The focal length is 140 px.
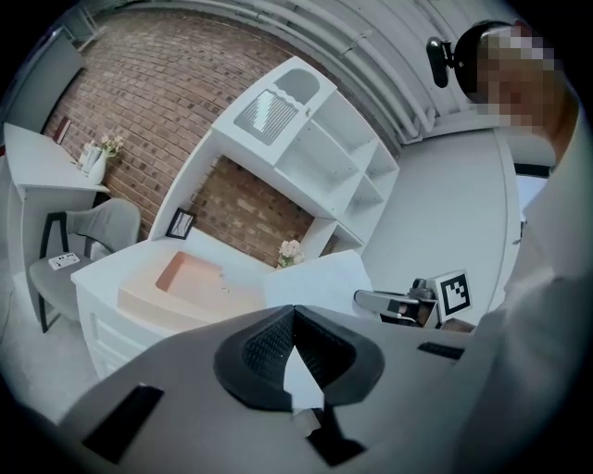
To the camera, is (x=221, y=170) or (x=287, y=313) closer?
(x=287, y=313)

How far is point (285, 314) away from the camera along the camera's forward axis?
9.2 centimetres

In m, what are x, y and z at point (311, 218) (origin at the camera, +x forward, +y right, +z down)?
(0.994, 0.126, -0.142)

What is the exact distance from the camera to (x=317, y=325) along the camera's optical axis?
75 millimetres

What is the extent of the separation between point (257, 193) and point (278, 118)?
445 mm

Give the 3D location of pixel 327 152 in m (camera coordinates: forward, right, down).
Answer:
(0.721, 0.192, -0.494)

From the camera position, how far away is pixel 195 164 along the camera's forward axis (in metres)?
0.47

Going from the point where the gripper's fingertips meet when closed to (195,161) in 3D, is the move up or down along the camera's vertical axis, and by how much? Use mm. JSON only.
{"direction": "up", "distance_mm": 362}

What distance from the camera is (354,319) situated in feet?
0.25

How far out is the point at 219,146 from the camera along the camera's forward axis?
57.0 centimetres

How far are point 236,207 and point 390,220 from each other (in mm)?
1262

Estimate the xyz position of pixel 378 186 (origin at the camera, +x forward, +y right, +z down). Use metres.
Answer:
(0.928, 0.637, -0.387)

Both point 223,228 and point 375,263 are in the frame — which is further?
point 375,263

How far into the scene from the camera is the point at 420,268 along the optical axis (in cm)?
76.3

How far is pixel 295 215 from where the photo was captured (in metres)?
0.94

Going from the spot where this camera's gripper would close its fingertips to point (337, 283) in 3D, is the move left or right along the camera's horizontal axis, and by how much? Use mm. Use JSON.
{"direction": "right", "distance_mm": 70}

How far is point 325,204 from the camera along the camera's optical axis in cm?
84.2

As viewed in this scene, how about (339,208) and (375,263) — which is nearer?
(339,208)

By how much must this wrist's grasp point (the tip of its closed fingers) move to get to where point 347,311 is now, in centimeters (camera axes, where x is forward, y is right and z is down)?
(10.3, 8.3, 7.3)

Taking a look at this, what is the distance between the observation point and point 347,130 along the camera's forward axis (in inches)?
31.41

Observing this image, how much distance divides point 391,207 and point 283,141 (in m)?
1.17

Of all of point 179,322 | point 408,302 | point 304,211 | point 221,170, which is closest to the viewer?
point 408,302

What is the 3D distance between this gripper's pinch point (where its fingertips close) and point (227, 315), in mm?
373

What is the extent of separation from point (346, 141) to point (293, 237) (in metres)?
0.83

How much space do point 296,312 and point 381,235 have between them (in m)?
1.30

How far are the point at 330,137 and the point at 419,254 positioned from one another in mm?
975

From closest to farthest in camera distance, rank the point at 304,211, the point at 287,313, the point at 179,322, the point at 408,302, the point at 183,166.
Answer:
1. the point at 287,313
2. the point at 408,302
3. the point at 179,322
4. the point at 183,166
5. the point at 304,211
